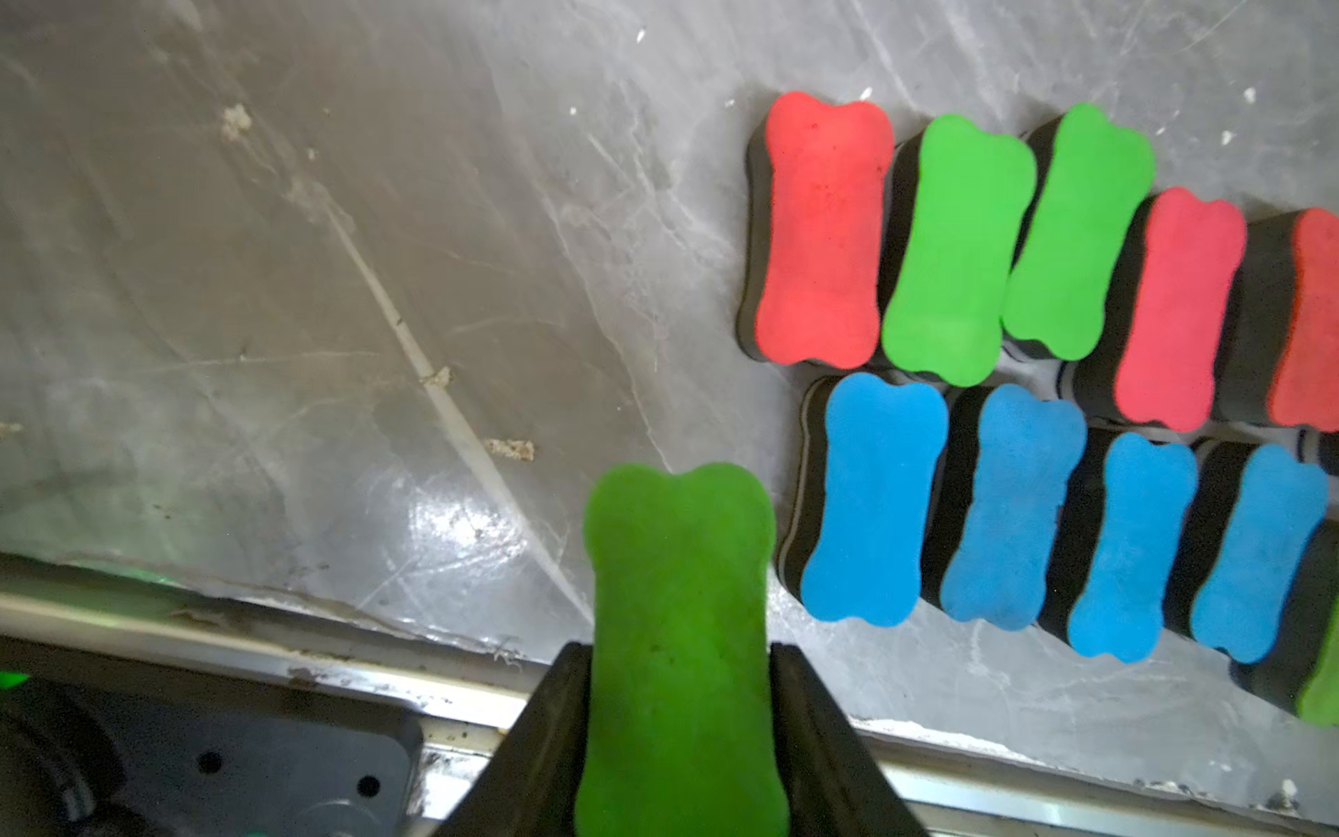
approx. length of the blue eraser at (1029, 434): 7 centimetres
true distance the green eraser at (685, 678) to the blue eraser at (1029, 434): 13 centimetres
